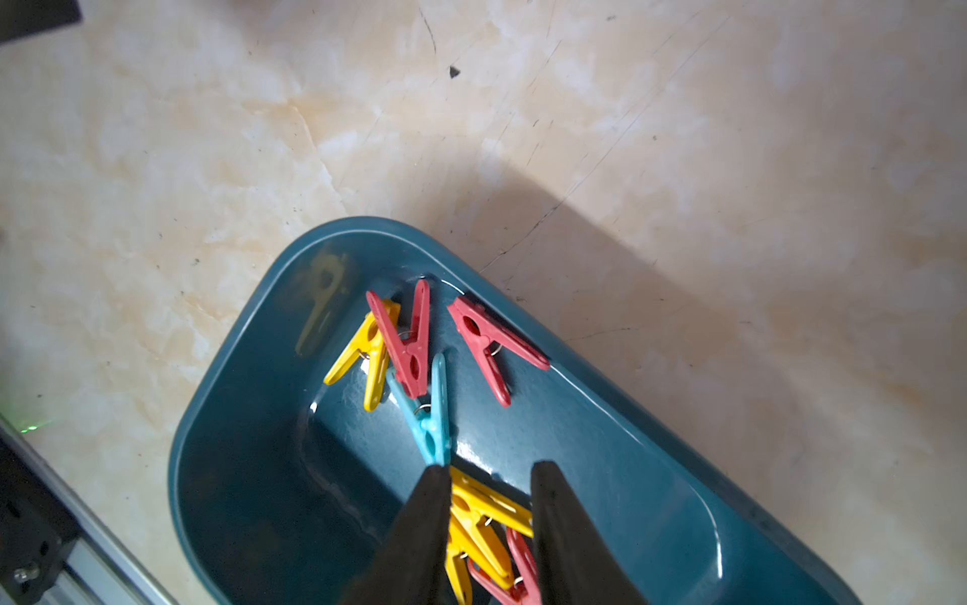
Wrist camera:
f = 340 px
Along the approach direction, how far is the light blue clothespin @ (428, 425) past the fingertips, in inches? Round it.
3
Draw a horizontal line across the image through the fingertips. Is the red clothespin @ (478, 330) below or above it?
above
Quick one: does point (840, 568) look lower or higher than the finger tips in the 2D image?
lower
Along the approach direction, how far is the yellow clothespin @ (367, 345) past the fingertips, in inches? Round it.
3
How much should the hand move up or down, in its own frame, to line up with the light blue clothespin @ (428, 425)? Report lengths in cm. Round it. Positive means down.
5
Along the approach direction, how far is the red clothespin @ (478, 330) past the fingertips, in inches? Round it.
3
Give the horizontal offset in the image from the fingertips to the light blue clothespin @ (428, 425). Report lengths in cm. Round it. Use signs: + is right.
-3
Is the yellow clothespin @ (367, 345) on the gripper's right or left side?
left
